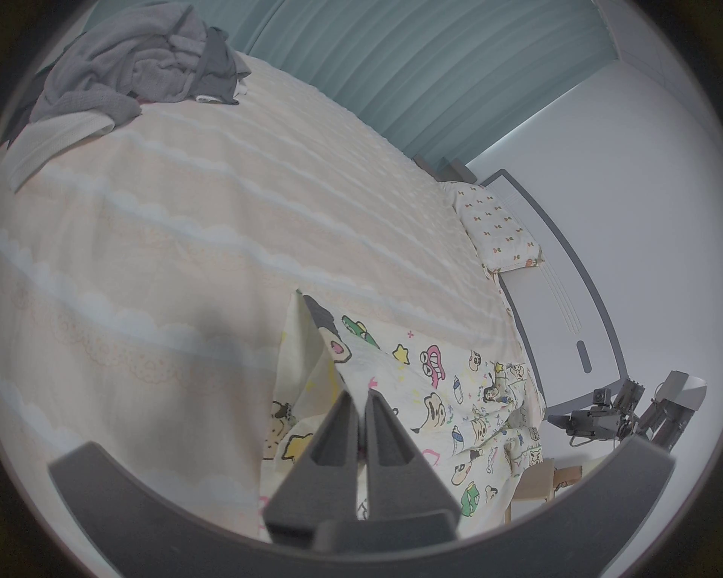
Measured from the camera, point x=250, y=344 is 10.6 centimetres away.
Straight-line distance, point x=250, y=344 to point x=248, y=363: 1.2 centimetres.
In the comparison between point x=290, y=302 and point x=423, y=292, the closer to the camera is point x=290, y=302.
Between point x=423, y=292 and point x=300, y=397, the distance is 22.2 centimetres.
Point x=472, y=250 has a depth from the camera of 76.6 centimetres.
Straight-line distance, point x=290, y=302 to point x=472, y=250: 84.6 centimetres.
